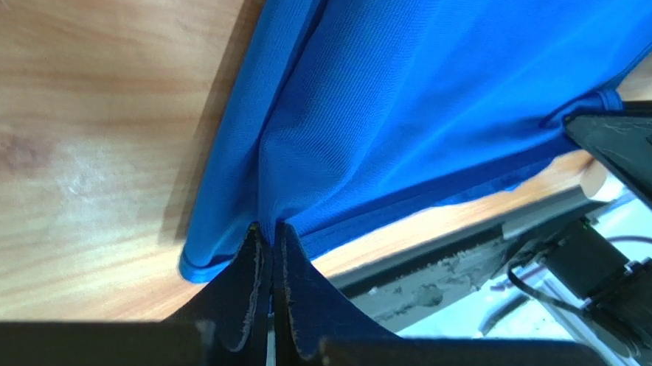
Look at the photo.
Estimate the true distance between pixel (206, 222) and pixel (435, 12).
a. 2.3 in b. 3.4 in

b. 3.4 in

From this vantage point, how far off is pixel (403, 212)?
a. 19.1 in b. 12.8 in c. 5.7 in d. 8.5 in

d. 8.5 in

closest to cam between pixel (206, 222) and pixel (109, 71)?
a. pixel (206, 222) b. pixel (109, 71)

b. pixel (109, 71)

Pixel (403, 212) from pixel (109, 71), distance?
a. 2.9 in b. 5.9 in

b. 5.9 in

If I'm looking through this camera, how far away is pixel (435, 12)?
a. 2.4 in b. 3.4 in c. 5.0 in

c. 5.0 in

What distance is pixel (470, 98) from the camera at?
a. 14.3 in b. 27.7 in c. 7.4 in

c. 7.4 in

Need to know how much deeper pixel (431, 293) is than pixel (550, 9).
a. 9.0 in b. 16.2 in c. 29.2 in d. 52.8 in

a. 9.0 in

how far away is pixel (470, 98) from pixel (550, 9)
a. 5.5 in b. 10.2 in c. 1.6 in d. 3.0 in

c. 1.6 in

